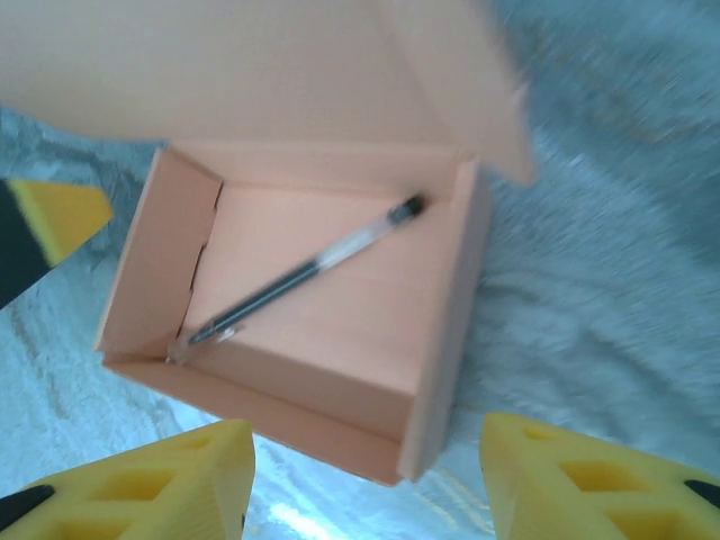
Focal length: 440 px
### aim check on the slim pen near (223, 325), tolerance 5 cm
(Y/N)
N

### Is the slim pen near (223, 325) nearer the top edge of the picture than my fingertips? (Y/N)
Y.

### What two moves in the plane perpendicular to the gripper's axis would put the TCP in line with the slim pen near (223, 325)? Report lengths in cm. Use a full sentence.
To line the gripper up with the slim pen near (223, 325) in its own frame, it should move 7 cm left and 4 cm down.

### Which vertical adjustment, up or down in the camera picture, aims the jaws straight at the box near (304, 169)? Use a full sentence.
In the camera picture, the jaws need to travel toward the box by going up.

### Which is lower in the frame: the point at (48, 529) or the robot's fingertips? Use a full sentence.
In the frame, the point at (48, 529) appears lower than the robot's fingertips.

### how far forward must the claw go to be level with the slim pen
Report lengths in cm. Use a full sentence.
The forward distance from the fingertips along the tool axis to the slim pen is 11 cm.

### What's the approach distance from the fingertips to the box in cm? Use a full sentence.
The approach-axis offset between the TCP and the box is 12 cm.

